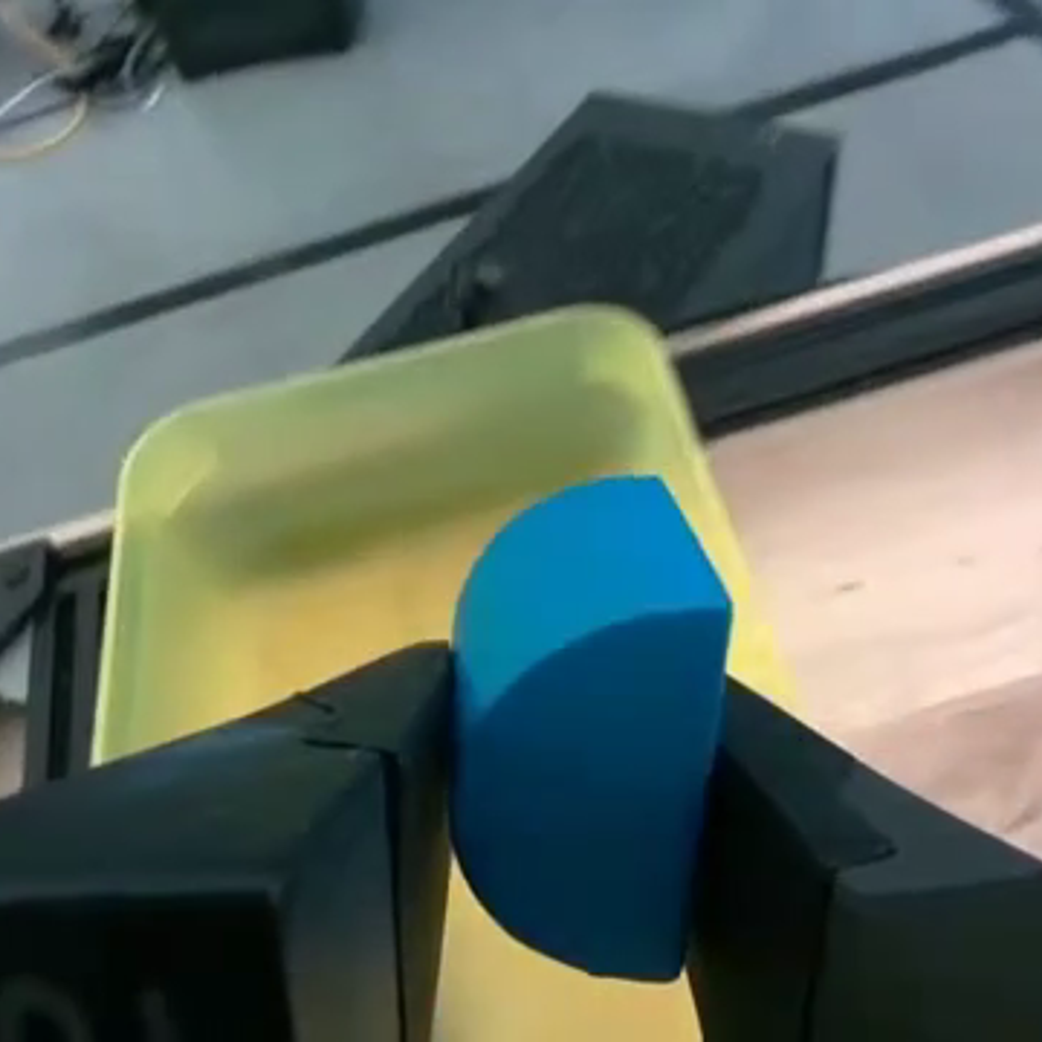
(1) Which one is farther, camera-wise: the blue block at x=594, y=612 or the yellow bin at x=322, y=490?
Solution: The yellow bin.
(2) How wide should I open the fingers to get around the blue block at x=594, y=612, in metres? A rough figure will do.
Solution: 0.02 m.
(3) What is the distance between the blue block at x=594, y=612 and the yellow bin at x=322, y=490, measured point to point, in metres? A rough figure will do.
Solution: 0.19 m.
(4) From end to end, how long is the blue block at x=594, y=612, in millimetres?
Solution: 46 mm.
